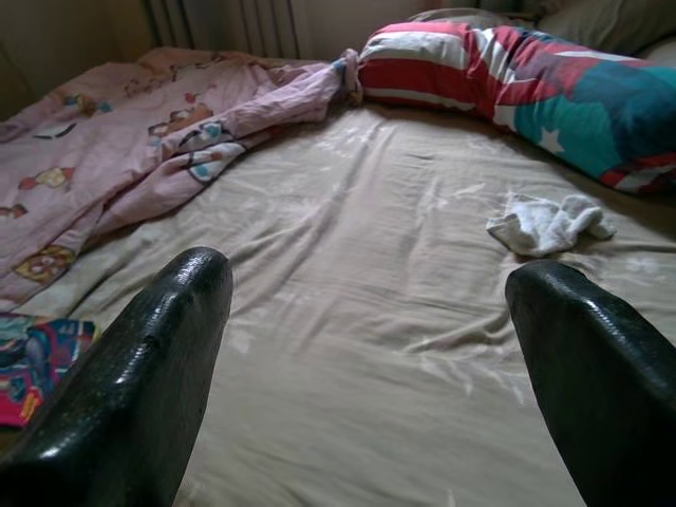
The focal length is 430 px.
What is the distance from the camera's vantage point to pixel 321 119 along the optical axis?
1.07 metres

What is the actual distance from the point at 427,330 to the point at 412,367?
63 millimetres

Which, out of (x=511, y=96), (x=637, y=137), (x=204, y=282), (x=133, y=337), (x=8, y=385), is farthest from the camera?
(x=511, y=96)

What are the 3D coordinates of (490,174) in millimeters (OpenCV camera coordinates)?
(302, -157, 828)

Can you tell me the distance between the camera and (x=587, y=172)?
2.516ft

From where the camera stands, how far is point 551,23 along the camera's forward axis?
3.504 feet

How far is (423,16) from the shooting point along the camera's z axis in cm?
122.0

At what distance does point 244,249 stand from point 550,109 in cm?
62.9

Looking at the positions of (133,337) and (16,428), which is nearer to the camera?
(133,337)

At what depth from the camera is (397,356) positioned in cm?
51.9

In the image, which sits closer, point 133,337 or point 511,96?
point 133,337

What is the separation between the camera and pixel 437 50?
3.233 feet

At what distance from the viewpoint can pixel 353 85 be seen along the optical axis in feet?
3.71

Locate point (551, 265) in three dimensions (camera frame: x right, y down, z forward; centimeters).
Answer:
(4.6, 0.3, 9.0)

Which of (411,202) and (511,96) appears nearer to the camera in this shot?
(411,202)

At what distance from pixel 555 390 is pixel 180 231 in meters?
0.75

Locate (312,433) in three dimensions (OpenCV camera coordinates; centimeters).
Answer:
(-2.8, 19.2, 44.7)

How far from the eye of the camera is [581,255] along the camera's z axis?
644mm

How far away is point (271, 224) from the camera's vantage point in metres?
0.75

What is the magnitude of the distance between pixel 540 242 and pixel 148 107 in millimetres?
1052

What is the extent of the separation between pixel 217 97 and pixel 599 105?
37.19 inches

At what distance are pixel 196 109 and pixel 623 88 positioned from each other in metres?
0.97

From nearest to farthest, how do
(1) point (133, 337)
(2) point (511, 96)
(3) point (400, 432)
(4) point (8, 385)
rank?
(1) point (133, 337) → (3) point (400, 432) → (4) point (8, 385) → (2) point (511, 96)
